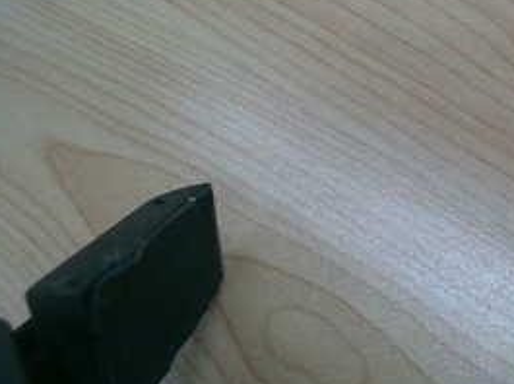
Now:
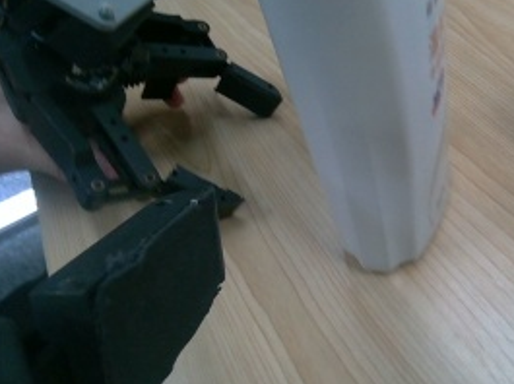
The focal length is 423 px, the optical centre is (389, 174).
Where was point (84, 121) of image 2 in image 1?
out of view
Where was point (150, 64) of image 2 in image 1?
out of view
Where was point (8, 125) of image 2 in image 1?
out of view
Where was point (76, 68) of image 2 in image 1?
out of view
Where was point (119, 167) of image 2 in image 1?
out of view
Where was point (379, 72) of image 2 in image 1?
out of view
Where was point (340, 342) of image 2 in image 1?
out of view
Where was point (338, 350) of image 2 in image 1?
out of view
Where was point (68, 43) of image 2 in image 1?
out of view
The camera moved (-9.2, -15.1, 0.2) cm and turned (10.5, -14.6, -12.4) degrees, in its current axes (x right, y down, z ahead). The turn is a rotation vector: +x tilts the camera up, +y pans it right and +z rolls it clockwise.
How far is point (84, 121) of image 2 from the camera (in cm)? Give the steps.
Match in image 1: out of view, so can't triangulate
Depth by eye ≈ 20.2 cm
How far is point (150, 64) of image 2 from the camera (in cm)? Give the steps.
Match in image 1: out of view, so can't triangulate
Depth by eye ≈ 23.5 cm
